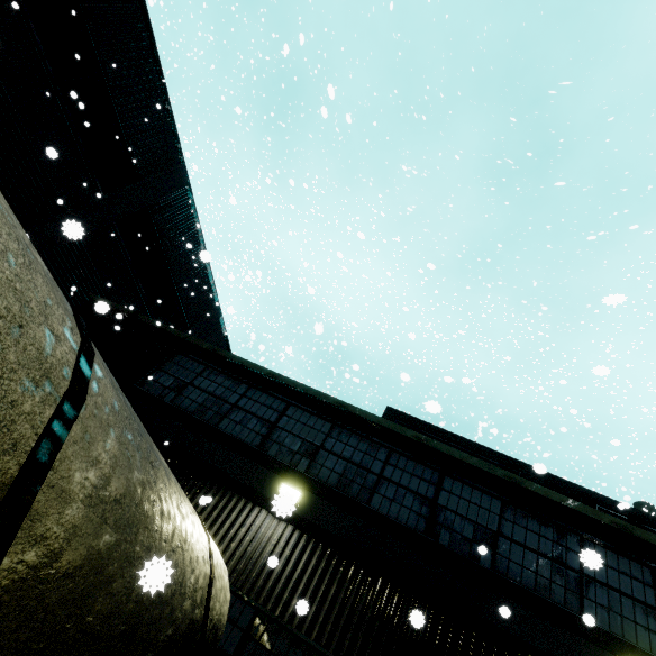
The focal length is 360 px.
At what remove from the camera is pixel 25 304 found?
1476 mm

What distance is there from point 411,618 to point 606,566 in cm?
652

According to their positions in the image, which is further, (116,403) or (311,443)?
(311,443)

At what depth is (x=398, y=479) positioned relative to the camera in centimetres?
761

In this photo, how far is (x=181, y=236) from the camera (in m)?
17.8

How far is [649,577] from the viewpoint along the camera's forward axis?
631 cm

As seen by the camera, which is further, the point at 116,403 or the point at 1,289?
the point at 116,403

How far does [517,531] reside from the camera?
6.85 m

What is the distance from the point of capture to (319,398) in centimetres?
882

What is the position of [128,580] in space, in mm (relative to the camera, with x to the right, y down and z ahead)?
(-1263, 1606, 2279)

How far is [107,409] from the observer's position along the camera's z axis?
2.05 meters

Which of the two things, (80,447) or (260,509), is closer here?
(80,447)

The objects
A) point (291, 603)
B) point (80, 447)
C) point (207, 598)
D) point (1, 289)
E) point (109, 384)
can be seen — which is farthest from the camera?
point (291, 603)

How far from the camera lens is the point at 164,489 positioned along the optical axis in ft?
9.21

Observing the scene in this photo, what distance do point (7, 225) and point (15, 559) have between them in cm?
138

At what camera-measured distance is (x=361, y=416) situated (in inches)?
332

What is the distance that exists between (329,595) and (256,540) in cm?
158

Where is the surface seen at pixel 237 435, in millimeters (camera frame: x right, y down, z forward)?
(-2084, 2505, 8339)

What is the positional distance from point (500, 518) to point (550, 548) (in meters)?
0.94

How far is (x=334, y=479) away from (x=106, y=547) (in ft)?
20.0

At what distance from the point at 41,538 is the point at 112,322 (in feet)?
35.2

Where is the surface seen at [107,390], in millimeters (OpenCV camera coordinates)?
(-1284, 368, 2111)

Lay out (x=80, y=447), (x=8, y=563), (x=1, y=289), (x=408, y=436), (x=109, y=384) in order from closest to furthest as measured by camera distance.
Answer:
(x=1, y=289)
(x=8, y=563)
(x=80, y=447)
(x=109, y=384)
(x=408, y=436)
